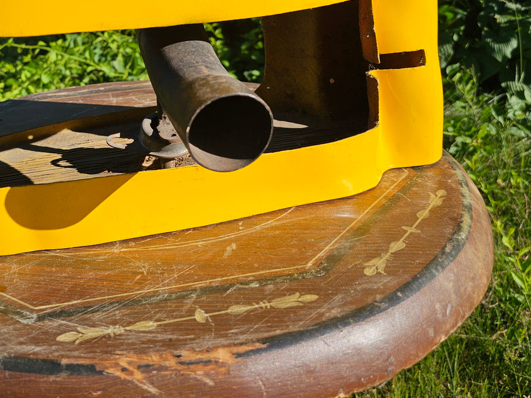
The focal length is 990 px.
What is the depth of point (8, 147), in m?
1.033
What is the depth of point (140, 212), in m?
0.748
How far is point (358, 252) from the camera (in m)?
0.720
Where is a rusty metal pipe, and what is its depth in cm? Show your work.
Position in the image: (204, 98)
Opposite edges: (153, 29), (252, 161)
Size in the image = sqrt((252 - 153)^2 + (161 - 29)^2) = 165 px
True size: about 11.0 cm
Distance = focal length * true size / size in the image = 990 * 11.0 / 165 = 66.0 cm
